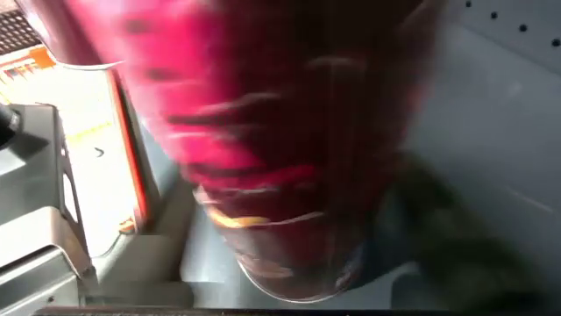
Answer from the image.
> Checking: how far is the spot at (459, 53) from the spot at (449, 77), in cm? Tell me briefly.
That's roughly 3.4 cm.
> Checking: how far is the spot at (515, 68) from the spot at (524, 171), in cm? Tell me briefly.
That's roughly 9.5 cm.
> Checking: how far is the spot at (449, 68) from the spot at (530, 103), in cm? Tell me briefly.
That's roughly 6.1 cm.
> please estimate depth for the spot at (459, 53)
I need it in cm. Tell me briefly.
That's 24.4 cm.
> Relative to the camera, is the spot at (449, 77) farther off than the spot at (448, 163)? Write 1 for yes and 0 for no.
1
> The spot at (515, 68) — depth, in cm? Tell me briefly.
22.2 cm or so.
